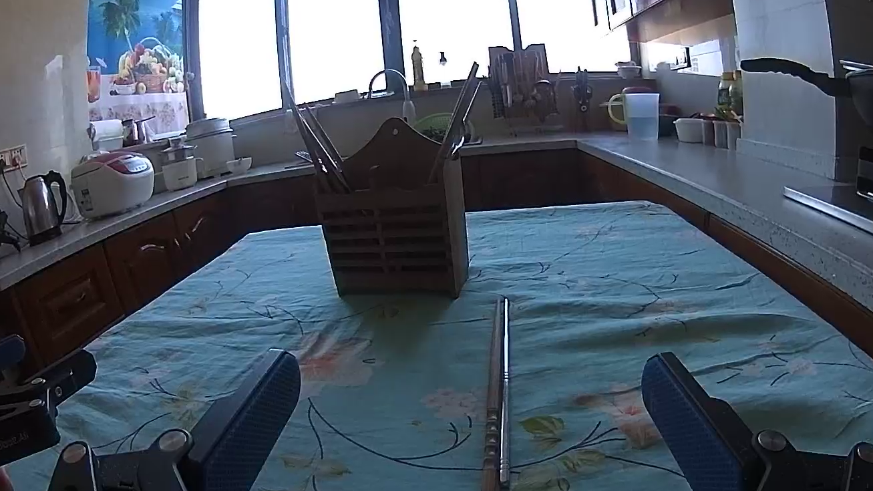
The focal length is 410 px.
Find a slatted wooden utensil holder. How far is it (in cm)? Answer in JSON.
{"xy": [394, 232], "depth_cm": 41.5}
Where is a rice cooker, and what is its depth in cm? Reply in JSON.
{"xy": [116, 184], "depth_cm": 98.9}
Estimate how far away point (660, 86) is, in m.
1.82
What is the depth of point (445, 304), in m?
0.41
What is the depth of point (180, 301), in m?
0.46
